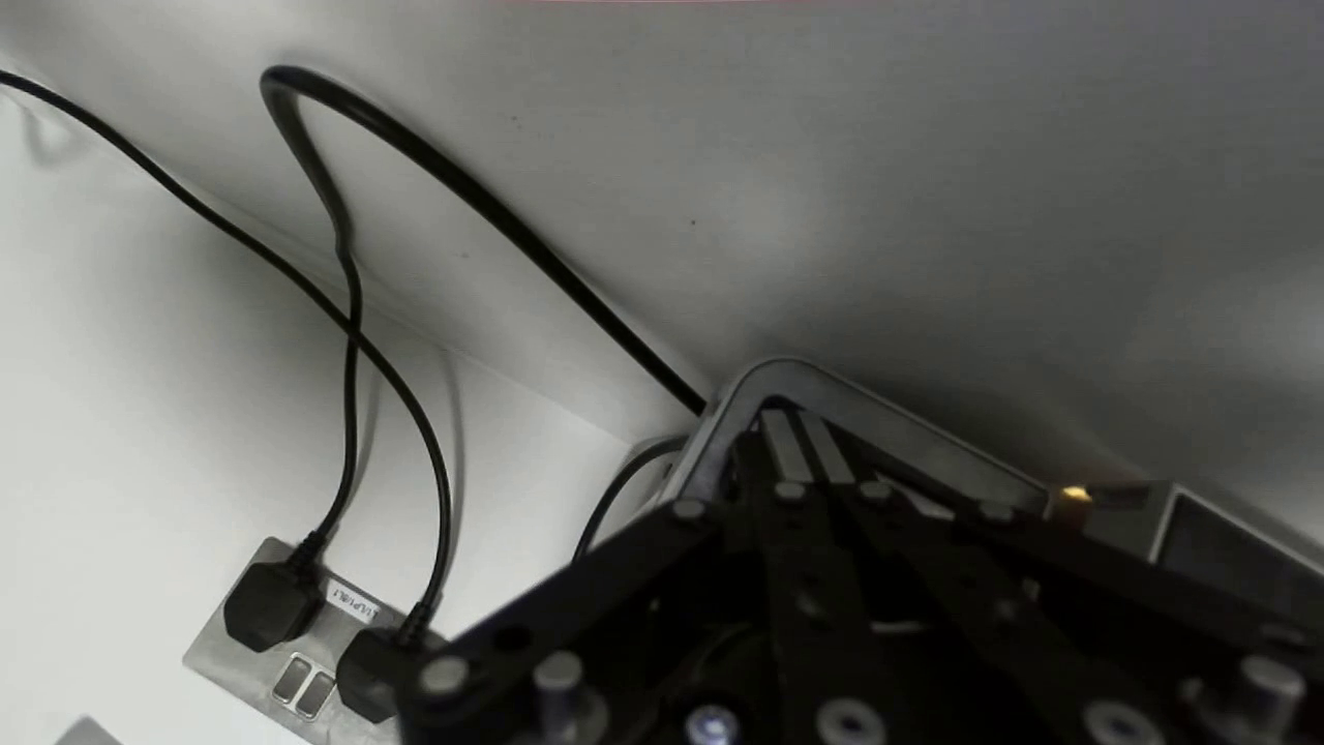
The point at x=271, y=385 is three inches above the work surface.
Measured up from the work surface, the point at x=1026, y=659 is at three inches.
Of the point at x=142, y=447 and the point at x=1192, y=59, the point at x=142, y=447 is higher.
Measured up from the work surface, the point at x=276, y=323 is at two inches.
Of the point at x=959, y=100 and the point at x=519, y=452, the point at x=519, y=452 is higher.
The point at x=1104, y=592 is two inches above the work surface.
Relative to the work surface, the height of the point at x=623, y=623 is three inches.
